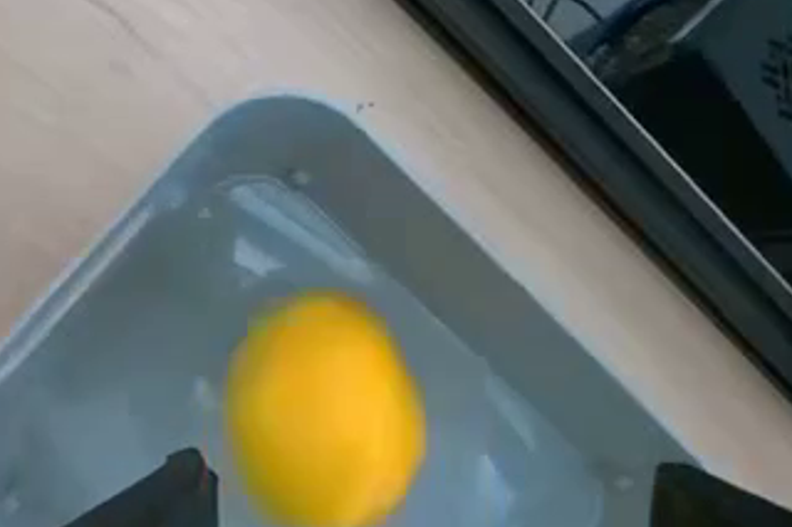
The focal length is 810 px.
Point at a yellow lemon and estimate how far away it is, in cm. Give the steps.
Location: (327, 419)
Edge pixels: (270, 313), (376, 526)
Size in the image = sqrt((376 - 270)^2 + (526 - 313)^2) = 238 px
Physical size ≈ 6.3 cm
Depth = focal length * physical size / size in the image = 810 * 6.3 / 238 = 21.4 cm
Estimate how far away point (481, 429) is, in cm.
26.6
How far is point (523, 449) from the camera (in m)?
0.270
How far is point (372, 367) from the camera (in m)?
0.212
